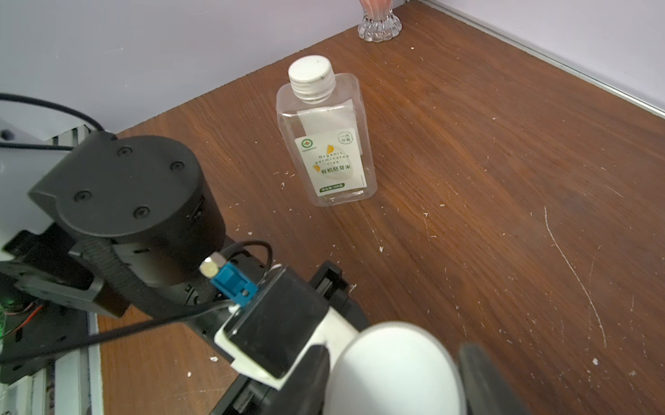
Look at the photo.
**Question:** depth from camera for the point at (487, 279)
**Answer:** It's about 11.9 inches away.

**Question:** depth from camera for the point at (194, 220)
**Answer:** It's about 6.9 inches away.

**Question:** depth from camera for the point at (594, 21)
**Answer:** It's about 15.4 inches away.

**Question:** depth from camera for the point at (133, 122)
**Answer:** It's about 24.3 inches away.

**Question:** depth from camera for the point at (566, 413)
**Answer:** It's about 9.1 inches away.

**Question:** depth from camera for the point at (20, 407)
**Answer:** It's about 13.5 inches away.

